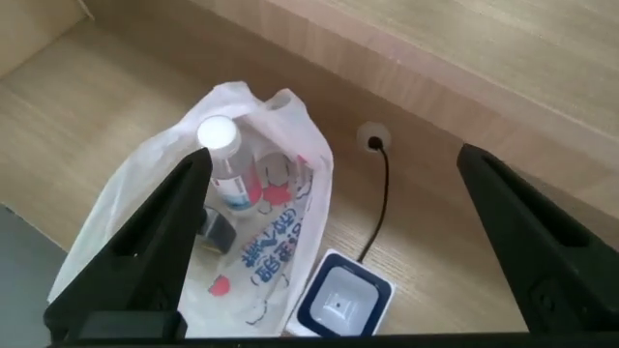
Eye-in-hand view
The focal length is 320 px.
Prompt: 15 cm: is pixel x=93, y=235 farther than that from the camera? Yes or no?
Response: Yes.

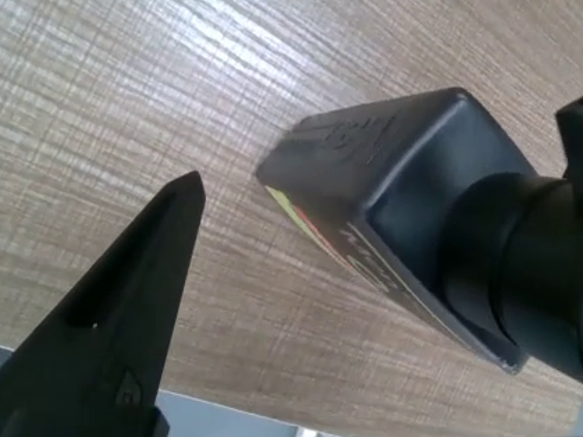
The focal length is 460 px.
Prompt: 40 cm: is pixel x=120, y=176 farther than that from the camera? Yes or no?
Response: No.

